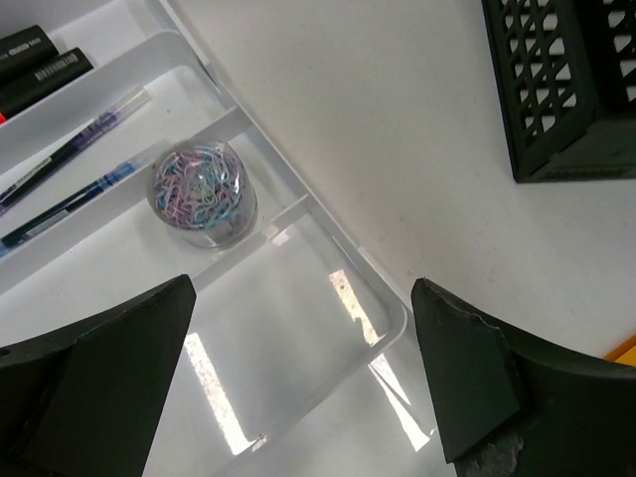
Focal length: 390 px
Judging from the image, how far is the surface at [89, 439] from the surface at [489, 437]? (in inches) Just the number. 3.5
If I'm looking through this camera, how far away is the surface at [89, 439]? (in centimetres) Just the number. 8.5
